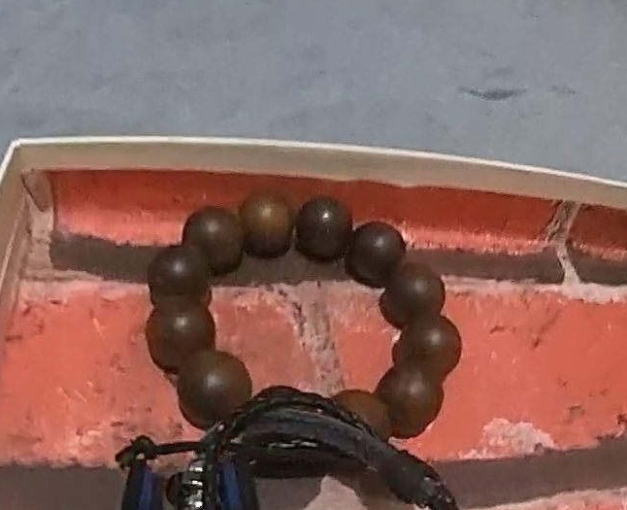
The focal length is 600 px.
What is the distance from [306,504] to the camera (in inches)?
5.71

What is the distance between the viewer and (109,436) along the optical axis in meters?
0.146

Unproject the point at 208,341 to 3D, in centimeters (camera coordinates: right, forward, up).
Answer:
(-2.8, 15.9, -2.3)

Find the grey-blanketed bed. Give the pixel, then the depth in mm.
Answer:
(183, 2), 328 mm

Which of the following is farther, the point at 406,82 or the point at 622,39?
the point at 622,39

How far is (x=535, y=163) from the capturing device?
10.93 inches

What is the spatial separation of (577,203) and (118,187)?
0.178 meters

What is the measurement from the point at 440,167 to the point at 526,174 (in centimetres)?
3.8

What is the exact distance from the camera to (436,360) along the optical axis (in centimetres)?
16.9

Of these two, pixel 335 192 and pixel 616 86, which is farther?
pixel 616 86

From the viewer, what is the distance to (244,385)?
0.150 metres

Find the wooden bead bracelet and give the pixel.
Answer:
(300, 301)

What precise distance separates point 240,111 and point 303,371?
0.134m

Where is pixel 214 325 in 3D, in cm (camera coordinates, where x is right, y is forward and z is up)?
(-2.7, 16.3, -2.0)

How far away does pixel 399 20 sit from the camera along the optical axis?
14.13 inches

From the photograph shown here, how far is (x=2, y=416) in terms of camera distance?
5.56 inches

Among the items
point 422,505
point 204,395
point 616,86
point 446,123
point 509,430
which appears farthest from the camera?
point 616,86

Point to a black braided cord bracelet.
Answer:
[339, 448]

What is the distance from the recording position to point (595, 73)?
1.274 ft

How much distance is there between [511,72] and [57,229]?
28.0 cm
